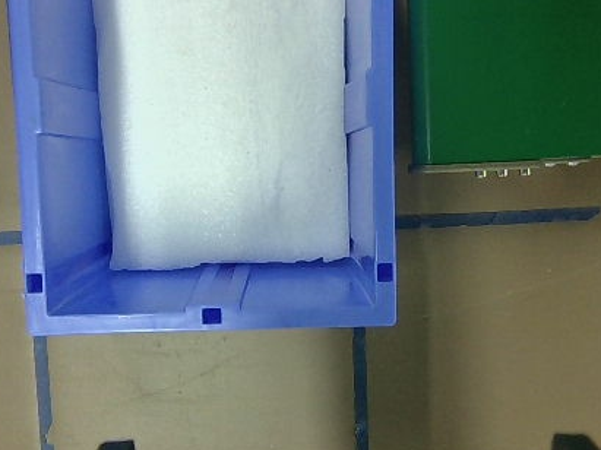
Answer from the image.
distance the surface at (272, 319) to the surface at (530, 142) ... 8.0in
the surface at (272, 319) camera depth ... 14.6in
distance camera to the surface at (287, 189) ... 18.5in
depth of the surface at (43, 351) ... 20.1in
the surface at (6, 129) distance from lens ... 19.3in
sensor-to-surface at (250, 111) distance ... 18.3in
